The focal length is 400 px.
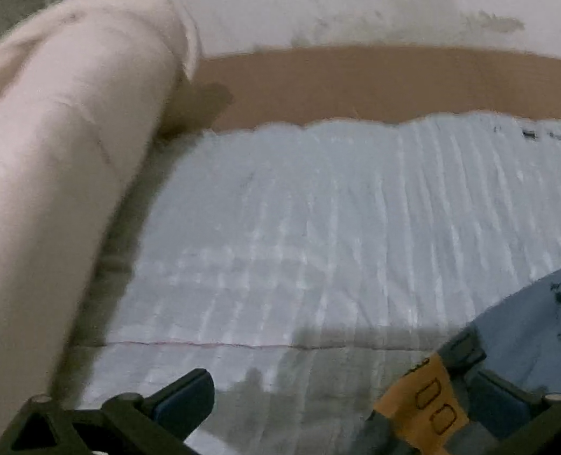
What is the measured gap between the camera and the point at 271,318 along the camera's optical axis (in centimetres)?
23.3

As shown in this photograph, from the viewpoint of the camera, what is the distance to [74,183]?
0.848 ft

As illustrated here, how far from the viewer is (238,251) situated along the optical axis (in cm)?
28.6

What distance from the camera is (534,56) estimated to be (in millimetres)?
883

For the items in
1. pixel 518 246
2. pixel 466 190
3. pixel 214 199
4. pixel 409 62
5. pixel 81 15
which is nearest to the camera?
pixel 518 246

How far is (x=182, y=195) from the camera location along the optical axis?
36.8 cm

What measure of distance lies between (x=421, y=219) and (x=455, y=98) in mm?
459

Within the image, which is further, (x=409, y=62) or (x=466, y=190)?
(x=409, y=62)

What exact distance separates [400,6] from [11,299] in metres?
1.135

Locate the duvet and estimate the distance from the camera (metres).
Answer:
(15, 205), 0.201 metres

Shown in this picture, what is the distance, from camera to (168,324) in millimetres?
244

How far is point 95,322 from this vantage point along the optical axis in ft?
0.847

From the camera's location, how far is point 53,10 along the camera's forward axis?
18.82 inches

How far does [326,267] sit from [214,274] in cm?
7.8

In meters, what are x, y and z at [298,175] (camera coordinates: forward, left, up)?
(0.354, -0.015, 0.047)

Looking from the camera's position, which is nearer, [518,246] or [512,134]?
[518,246]

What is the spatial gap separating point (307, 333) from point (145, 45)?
41.2 cm

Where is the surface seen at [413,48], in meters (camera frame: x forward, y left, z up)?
(0.961, -0.335, 0.493)
